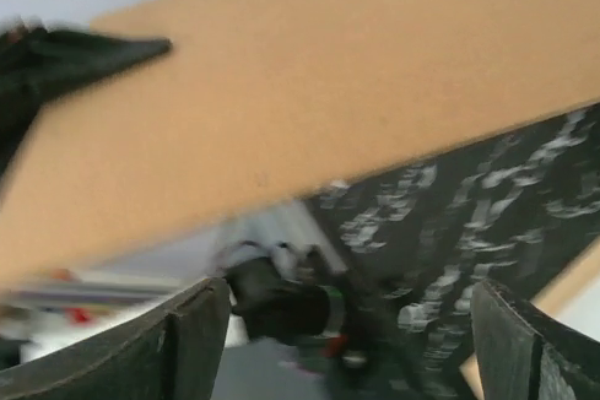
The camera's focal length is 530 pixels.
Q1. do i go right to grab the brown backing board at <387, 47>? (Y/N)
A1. Y

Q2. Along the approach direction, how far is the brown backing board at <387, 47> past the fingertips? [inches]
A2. ~5.5 inches

